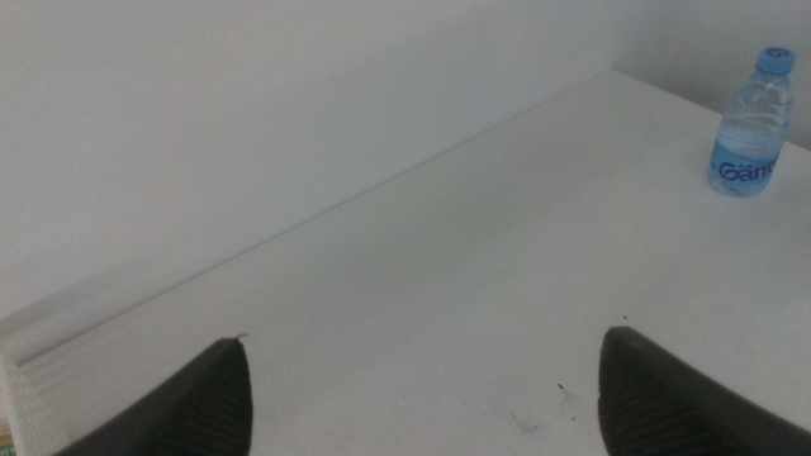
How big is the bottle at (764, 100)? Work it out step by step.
Physical size ≈ 15.9 cm
Opposite edges: (728, 194), (785, 49)
Size in the image = √((785 - 728)² + (194 - 49)²) = 156 px
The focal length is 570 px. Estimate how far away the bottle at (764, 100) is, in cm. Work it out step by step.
Distance = focal length × physical size / size in the image = 570 × 15.9 / 156 = 58.1 cm
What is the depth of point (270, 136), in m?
0.625
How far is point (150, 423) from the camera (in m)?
0.083
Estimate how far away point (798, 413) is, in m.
0.454
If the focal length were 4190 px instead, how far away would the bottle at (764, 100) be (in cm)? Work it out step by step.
Distance = focal length × physical size / size in the image = 4190 × 15.9 / 156 = 427.1 cm
